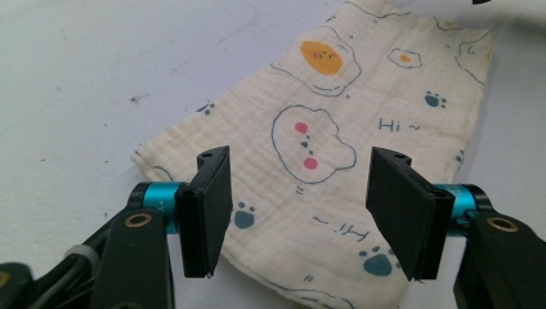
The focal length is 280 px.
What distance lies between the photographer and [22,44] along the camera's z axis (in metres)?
0.23

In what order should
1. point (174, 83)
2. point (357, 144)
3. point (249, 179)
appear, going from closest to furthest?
point (249, 179) → point (357, 144) → point (174, 83)

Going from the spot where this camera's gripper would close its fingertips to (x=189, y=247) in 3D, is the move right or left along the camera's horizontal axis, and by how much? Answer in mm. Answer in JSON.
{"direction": "left", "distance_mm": 31}

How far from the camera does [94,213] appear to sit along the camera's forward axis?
14.5 cm

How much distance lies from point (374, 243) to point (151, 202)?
0.11 meters

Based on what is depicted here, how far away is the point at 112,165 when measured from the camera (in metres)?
0.16

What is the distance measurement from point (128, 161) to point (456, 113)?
0.23 m

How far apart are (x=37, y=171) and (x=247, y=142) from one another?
0.397 feet

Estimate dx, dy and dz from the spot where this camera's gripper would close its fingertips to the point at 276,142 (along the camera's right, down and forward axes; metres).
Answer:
(-0.008, -0.015, 0.063)

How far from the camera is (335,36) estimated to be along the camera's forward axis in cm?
24.2

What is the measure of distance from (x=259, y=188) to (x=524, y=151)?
181 millimetres

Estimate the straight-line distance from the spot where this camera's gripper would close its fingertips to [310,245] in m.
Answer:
0.05

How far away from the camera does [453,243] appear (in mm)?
144

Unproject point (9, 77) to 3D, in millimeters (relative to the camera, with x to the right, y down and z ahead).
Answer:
(-196, -57, 206)

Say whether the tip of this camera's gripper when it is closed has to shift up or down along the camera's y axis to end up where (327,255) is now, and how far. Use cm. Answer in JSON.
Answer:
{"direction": "down", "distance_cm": 4.2}

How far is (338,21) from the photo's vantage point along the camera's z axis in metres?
0.26

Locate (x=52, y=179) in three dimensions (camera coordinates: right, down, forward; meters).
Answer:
(-0.124, 0.014, 0.156)

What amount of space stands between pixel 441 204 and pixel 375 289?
0.08 meters

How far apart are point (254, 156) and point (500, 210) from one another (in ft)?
0.48

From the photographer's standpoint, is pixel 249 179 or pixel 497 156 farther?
pixel 497 156

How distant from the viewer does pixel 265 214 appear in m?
0.15

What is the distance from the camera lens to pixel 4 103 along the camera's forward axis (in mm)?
190

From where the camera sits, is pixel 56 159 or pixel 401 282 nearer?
pixel 401 282

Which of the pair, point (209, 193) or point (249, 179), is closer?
point (209, 193)

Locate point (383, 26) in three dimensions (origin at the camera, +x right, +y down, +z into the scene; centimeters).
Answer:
(10.8, -12.6, 27.3)

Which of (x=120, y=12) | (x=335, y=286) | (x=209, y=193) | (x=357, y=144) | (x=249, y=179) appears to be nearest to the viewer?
(x=209, y=193)

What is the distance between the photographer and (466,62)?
24.8cm
